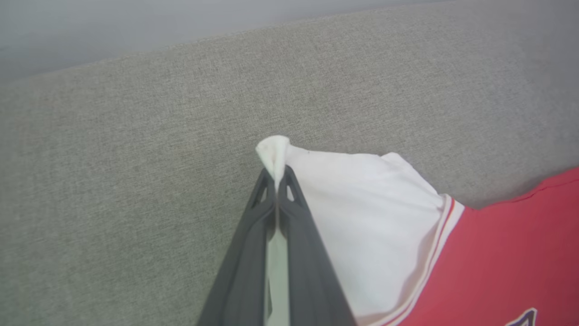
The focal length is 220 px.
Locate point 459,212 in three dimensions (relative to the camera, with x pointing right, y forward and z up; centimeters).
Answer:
(14.1, 17.8, -4.7)

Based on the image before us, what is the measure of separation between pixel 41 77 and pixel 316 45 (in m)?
0.24

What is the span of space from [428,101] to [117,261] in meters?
0.28

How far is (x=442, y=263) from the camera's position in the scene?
0.16 m

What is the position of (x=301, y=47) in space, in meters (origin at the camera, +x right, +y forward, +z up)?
(0.012, 0.209, 0.101)

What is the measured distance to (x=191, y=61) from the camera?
0.629ft

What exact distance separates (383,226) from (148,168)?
0.18 meters

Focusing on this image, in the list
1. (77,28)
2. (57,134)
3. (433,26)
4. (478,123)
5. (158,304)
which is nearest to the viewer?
(158,304)

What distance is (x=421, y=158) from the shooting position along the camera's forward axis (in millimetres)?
188

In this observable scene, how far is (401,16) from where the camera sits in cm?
23.9

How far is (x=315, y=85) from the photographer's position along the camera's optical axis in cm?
19.7

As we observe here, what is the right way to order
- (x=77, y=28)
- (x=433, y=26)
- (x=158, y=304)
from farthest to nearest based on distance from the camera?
(x=77, y=28) > (x=433, y=26) > (x=158, y=304)

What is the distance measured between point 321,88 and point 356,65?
46 millimetres

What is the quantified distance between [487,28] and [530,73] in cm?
7.3

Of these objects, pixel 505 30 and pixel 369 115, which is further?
pixel 505 30

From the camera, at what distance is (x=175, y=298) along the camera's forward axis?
0.14 meters

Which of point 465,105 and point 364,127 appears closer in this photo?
point 364,127

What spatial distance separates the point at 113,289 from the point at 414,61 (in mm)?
312

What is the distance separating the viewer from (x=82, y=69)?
0.18 metres

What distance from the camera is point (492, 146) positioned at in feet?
0.67

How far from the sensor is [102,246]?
142 millimetres

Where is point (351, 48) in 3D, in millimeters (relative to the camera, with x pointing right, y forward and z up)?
(62, 217, 105)
